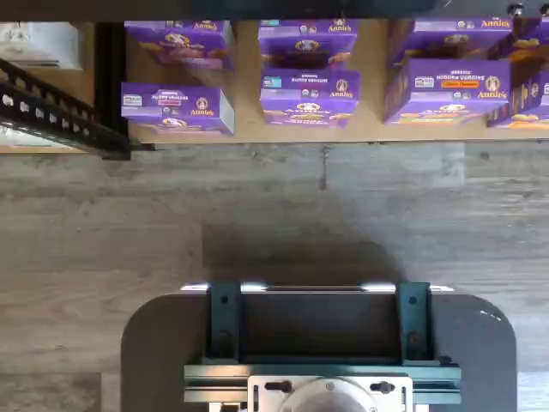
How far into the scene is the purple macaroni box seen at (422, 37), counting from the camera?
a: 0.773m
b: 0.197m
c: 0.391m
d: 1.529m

a

